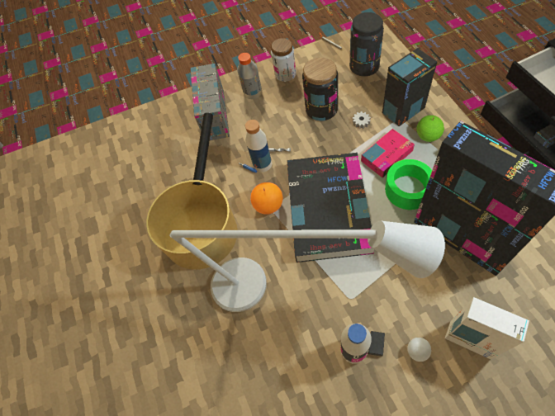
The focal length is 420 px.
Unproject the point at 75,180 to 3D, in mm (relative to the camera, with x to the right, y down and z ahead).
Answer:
(-496, -68, 1072)

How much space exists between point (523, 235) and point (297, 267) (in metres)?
0.43

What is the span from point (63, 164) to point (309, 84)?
653 mm

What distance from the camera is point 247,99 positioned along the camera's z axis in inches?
44.87

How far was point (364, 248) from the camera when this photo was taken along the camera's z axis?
84.7 cm

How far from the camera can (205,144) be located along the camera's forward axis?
93.8cm

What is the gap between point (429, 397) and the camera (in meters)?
0.73

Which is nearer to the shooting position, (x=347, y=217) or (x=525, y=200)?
(x=525, y=200)

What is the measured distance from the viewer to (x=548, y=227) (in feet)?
2.80

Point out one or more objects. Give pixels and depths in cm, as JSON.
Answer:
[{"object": "ball", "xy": [419, 349], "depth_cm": 73.2}, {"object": "box", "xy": [408, 86], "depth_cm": 91.5}, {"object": "jar", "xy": [320, 88], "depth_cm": 96.8}]

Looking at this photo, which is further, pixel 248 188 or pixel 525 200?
pixel 248 188

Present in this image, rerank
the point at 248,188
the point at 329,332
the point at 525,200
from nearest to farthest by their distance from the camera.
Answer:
1. the point at 525,200
2. the point at 329,332
3. the point at 248,188

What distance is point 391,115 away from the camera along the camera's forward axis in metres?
1.03

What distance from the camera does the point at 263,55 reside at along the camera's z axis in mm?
2322

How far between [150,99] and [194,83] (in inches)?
51.58

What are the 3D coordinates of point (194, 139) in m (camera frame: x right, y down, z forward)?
(-0.212, -0.178, 1.093)

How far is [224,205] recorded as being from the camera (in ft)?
3.13

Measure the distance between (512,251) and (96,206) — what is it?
2.981 feet
